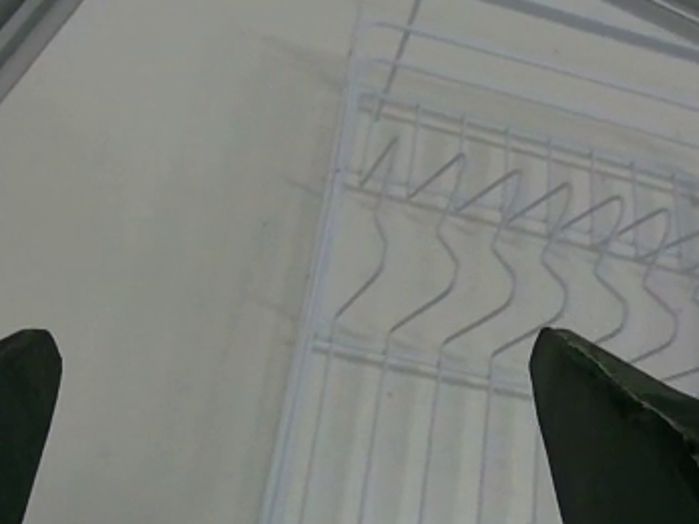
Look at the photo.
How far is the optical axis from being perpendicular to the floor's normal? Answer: approximately 62 degrees
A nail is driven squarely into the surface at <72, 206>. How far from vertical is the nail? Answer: approximately 0 degrees
